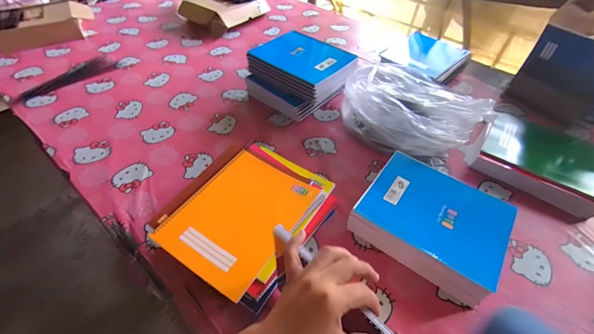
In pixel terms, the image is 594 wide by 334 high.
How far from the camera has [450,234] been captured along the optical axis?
515mm

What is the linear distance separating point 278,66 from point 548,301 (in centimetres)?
75.5

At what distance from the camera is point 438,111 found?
0.672 meters

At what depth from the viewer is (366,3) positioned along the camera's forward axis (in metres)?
1.866

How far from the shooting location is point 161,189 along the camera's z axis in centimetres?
62.8

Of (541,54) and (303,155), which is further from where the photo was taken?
(541,54)

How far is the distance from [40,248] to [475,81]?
6.910ft

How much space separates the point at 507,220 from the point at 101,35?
142.0 centimetres

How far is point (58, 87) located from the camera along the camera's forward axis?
88.8 cm

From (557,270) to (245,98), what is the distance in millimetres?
828

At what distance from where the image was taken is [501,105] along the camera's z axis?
88.5 cm

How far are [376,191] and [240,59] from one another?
0.730 metres

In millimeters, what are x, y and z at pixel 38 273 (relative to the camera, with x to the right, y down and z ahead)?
(-1247, 512, 1385)

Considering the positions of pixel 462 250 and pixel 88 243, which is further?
pixel 88 243

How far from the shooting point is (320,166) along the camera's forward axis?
0.689m

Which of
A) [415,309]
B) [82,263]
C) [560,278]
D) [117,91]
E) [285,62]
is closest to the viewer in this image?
[415,309]

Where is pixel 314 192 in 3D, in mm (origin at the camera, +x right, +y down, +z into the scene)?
(35, 50, 562)

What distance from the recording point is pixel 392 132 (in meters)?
0.678

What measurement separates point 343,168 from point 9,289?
1.697 m

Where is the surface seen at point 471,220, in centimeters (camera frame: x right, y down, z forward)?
(32.3, 9.8, 52.9)

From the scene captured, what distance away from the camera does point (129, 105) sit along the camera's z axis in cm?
82.6

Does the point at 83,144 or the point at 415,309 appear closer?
the point at 415,309

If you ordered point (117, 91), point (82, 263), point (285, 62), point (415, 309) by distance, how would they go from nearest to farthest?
point (415, 309) → point (285, 62) → point (117, 91) → point (82, 263)
